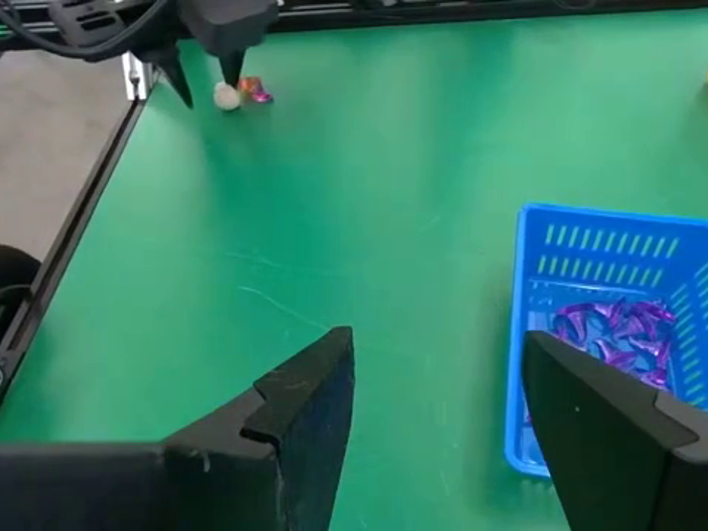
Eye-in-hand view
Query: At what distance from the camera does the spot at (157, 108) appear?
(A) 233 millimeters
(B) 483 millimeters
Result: (B) 483 millimeters
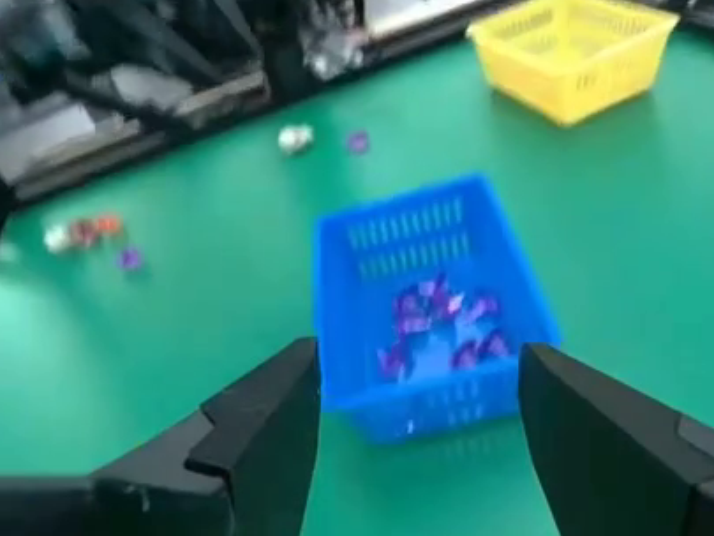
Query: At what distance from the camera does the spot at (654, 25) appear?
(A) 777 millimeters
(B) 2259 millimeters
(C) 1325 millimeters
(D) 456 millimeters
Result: (D) 456 millimeters
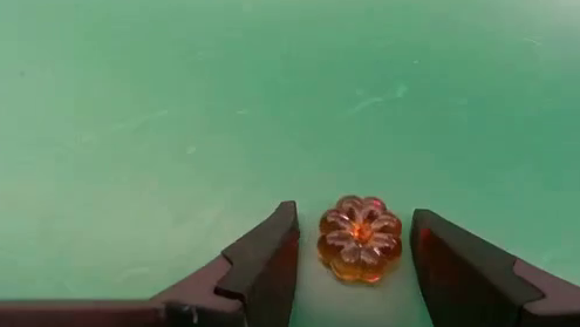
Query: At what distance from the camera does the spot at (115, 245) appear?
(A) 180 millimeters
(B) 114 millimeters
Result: (B) 114 millimeters
